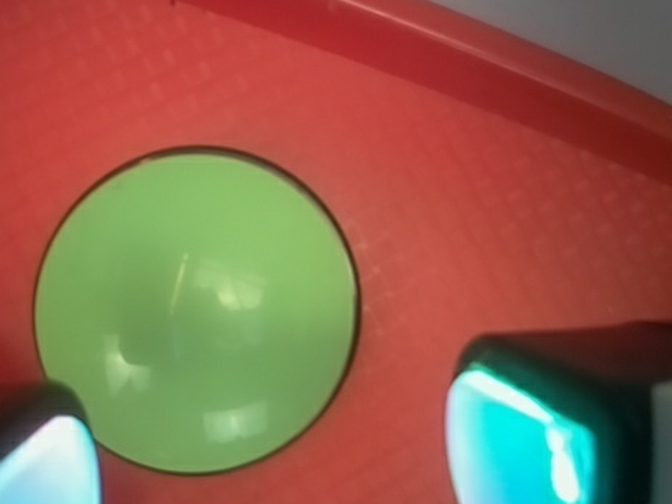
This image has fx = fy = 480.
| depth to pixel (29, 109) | 13cm |
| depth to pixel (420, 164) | 15cm |
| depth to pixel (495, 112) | 16cm |
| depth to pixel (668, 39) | 18cm |
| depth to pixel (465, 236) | 16cm |
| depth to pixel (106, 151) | 13cm |
